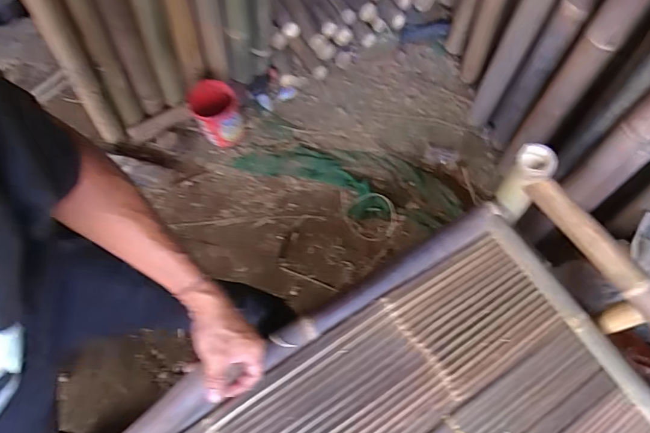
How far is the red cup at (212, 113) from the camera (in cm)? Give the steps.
Opposite edges: (200, 80), (235, 144)
Real size ≈ 24.0 cm
Apparent size = √((235 − 200)² + (144 − 80)²) = 73 px
Focal length ≈ 420 px
Depth = focal length × real size / apparent size = 420 × 24.0 / 73 = 138.1 cm
